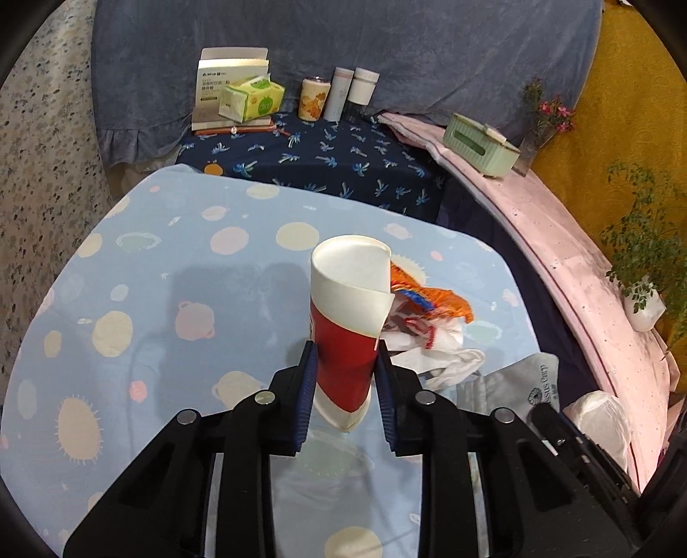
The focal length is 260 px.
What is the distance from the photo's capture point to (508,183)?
664 millimetres

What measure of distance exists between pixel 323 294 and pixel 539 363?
0.561 feet

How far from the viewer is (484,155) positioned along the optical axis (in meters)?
0.543

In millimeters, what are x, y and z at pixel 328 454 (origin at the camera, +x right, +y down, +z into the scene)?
(-12, 136, 172)

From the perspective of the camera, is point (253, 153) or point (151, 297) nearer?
point (151, 297)

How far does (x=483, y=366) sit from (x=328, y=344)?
233 mm

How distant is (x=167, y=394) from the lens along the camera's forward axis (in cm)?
16.5

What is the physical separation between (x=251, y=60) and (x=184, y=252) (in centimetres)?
65.4

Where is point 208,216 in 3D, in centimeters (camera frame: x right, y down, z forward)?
(-17.7, -8.0, 30.5)

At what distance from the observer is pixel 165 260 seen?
0.248 metres

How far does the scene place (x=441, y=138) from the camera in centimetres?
69.4

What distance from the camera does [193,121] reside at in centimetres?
47.6

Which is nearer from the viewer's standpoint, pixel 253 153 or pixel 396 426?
pixel 396 426

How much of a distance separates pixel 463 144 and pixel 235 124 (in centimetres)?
58.6

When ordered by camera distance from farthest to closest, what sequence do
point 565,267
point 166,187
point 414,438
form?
point 565,267, point 166,187, point 414,438

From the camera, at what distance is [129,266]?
229 mm

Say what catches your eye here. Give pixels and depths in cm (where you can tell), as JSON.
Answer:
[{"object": "crushed red-and-white paper cup", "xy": [347, 309], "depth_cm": 10.3}, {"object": "pink ledge", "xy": [579, 266]}, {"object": "tissue pack", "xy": [251, 99], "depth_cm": 47.9}, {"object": "green box", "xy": [480, 146], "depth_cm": 54.3}, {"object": "light blue tablecloth", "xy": [171, 279], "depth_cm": 23.5}]

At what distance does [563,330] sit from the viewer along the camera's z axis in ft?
1.466
